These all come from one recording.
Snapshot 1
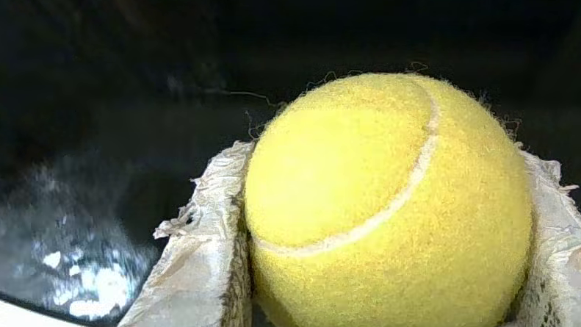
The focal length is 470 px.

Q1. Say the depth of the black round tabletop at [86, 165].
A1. 27.4cm

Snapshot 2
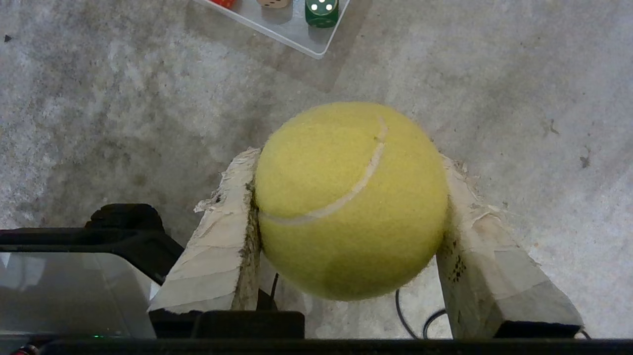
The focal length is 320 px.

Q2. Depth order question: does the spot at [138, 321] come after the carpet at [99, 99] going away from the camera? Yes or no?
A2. No

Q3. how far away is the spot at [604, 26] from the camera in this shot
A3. 50.2cm

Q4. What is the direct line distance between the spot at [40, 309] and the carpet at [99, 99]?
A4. 36.8cm

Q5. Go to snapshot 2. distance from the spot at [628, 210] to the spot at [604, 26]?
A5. 32.0cm

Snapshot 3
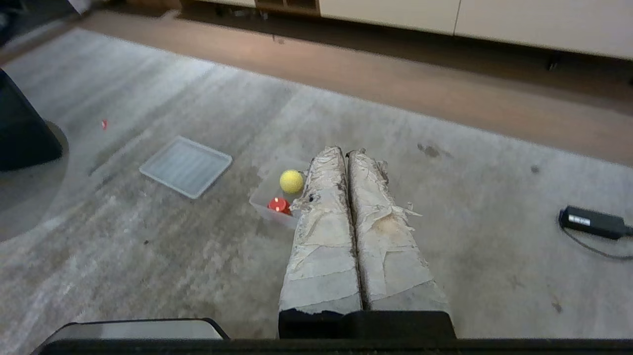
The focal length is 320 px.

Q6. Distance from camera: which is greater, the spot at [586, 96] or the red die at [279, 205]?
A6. The spot at [586, 96]

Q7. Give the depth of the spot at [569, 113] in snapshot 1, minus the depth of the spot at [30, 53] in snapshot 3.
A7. -155.0cm

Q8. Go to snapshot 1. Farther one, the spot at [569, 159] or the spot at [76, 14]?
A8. The spot at [76, 14]

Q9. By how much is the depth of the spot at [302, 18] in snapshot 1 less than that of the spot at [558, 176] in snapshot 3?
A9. 58.4cm

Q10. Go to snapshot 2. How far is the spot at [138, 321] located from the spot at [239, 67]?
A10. 40.0cm

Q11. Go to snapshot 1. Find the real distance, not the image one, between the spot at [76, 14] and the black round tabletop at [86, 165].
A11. 10.1cm

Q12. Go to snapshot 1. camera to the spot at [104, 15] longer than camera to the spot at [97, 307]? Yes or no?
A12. Yes

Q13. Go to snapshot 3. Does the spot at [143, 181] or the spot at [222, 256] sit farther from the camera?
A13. The spot at [143, 181]

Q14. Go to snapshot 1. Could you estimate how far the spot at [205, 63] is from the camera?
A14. 28.5cm

